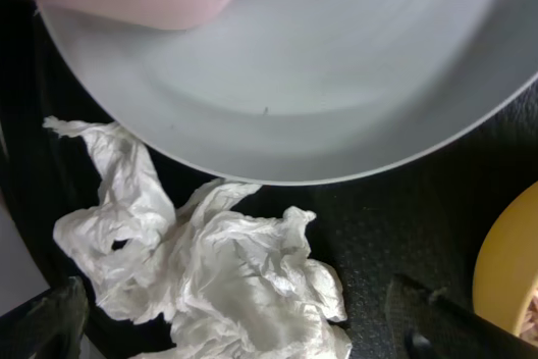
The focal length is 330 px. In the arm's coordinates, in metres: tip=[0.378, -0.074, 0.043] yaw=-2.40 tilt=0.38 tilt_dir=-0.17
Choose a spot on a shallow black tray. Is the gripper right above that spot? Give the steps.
Shallow black tray: pixel (405, 221)
Going straight down, the gripper lands at: (254, 258)
Offset right in the picture ≈ 0.055 m
Offset up in the picture ≈ 0.011 m
Picture right, in the arm's axes = (cos(yaw), sin(yaw)) = (cos(-2.40), sin(-2.40)) = (-0.737, -0.675)
Picture up, in the arm's axes = (-sin(yaw), cos(yaw)) = (0.675, -0.737)
Move = offset right * picture right + offset up * picture up = 0.055 * (-0.737, -0.675) + 0.011 * (0.675, -0.737) = (-0.033, -0.045) m
Target = tip + move = (0.378, -0.074) + (-0.033, -0.045) = (0.345, -0.119) m
Distance to move = sqrt((-0.033)^2 + (-0.045)^2) = 0.056 m
Lined up (within 0.02 m)? 0.056 >= 0.02, so no
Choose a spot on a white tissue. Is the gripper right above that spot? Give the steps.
White tissue: pixel (212, 266)
Going straight down, the gripper lands at: (254, 258)
Offset right in the picture ≈ -0.015 m
Offset up in the picture ≈ -0.003 m
Picture right, in the arm's axes = (cos(yaw), sin(yaw)) = (cos(-2.40), sin(-2.40)) = (-0.737, -0.675)
Picture up, in the arm's axes = (-sin(yaw), cos(yaw)) = (0.675, -0.737)
Move = offset right * picture right + offset up * picture up = -0.015 * (-0.737, -0.675) + (-0.003) * (0.675, -0.737) = (0.009, 0.012) m
Target = tip + move = (0.378, -0.074) + (0.009, 0.012) = (0.387, -0.062) m
Distance to move = sqrt(0.009^2 + 0.012^2) = 0.015 m
Lined up (within 0.02 m)? 0.015 < 0.02, so yes
